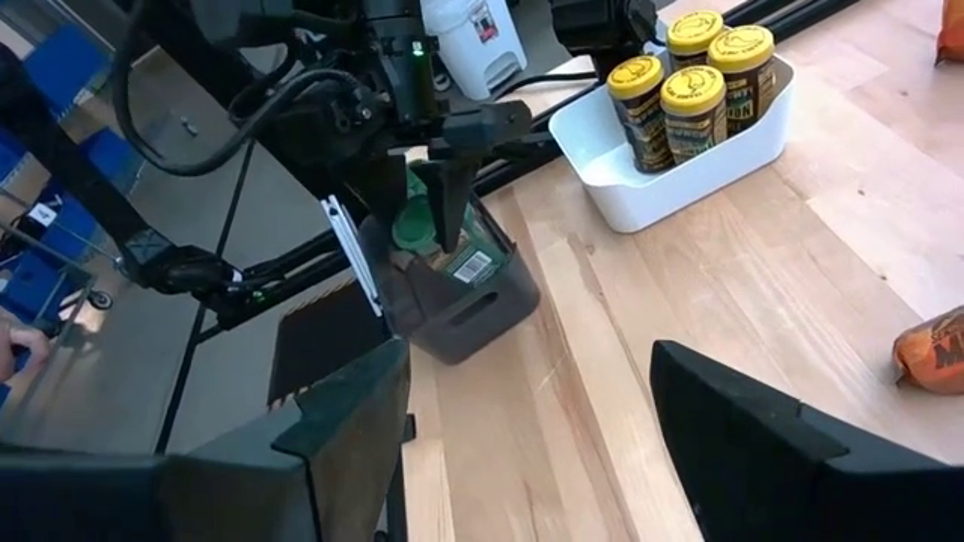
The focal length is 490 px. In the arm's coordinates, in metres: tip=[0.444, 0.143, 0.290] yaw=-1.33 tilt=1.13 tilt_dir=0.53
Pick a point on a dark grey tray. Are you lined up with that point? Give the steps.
Dark grey tray: at (481, 307)
Where the gripper would land, going straight down: below the image
Error right in the image ≈ -0.148 m
Error up in the image ≈ 0.204 m
Image right, in the arm's axes = (cos(yaw), sin(yaw)) = (cos(-1.33), sin(-1.33)) = (0.238, -0.971)
Image up, in the arm's axes = (-sin(yaw), cos(yaw)) = (0.971, 0.238)
Move = error right * image right + error up * image up = -0.148 * (0.238, -0.971) + 0.204 * (0.971, 0.238) = (0.163, 0.192) m
Target = tip + move = (0.444, 0.143) + (0.163, 0.192) = (0.607, 0.335) m
Length of the move = sqrt(0.163^2 + 0.192^2) = 0.252 m
Lined up (within 0.02 m)? 0.252 >= 0.02, so no
